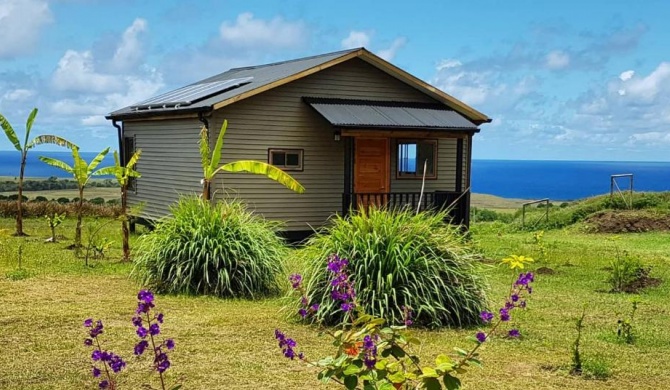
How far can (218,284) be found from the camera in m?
10.4

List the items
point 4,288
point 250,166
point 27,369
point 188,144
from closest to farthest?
point 27,369 < point 4,288 < point 250,166 < point 188,144

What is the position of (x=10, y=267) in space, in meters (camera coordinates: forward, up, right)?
(12.87, -1.25, -5.60)

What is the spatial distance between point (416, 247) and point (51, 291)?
5393 millimetres

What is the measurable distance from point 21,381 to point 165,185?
1273cm

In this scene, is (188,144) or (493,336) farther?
(188,144)

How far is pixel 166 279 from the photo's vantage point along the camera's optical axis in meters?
10.6

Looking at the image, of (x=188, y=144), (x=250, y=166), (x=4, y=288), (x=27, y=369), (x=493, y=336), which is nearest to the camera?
(x=27, y=369)

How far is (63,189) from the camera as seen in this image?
54.0 meters

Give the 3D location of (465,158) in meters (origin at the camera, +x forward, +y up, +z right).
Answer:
(19.48, 0.95, 3.41)

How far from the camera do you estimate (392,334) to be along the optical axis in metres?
4.25

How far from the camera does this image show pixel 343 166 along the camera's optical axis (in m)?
17.8

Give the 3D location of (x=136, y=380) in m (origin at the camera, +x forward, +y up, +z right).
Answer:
(6.20, -1.54, -1.65)

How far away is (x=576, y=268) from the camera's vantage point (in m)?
14.6

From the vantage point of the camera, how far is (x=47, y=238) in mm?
17984

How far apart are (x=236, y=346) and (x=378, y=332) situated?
11.4ft

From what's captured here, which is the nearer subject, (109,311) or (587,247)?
(109,311)

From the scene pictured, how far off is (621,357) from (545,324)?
163 centimetres

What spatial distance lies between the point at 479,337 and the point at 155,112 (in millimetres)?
15391

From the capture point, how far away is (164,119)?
18.3 metres

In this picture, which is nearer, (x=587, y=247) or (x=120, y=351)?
(x=120, y=351)

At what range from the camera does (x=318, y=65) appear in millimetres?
16781

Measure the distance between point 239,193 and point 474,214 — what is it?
804 inches
